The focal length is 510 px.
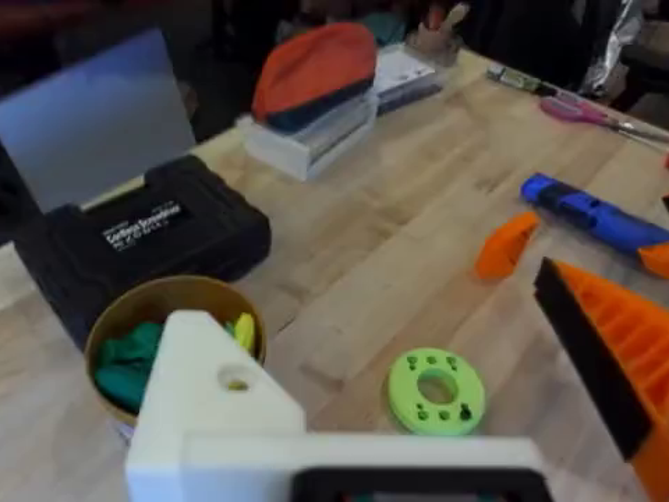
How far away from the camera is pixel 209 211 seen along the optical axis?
0.557 metres

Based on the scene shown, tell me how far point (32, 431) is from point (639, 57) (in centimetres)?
147.6

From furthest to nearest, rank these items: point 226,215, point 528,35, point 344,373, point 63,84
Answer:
1. point 528,35
2. point 63,84
3. point 226,215
4. point 344,373

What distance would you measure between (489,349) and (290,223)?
27.9cm

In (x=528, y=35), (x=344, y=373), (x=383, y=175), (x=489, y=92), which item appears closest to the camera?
(x=344, y=373)

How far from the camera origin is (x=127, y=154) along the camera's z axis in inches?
65.25

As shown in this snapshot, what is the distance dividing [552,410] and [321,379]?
21.9 cm

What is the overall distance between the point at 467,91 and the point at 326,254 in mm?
493

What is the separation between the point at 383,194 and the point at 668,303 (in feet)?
1.167

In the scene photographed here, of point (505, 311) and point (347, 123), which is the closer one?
point (505, 311)

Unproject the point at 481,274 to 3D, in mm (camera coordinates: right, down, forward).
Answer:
(172, 27, 607)

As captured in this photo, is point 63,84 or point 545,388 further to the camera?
point 63,84

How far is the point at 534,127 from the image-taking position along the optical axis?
861 millimetres

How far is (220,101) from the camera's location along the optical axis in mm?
2372

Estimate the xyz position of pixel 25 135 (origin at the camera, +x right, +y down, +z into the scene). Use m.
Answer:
(-0.865, -0.322, 1.373)

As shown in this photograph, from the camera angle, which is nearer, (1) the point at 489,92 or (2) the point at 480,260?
(2) the point at 480,260

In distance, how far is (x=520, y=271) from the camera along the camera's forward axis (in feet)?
2.035

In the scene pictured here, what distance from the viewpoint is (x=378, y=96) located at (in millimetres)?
821

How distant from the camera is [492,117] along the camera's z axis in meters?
0.872

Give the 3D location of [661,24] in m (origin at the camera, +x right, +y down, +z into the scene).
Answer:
(0.930, -0.646, 1.516)

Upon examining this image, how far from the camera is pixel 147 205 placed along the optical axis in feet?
1.819

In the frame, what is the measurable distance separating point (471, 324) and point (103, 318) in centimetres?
37.0

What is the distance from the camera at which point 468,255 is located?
24.90 inches
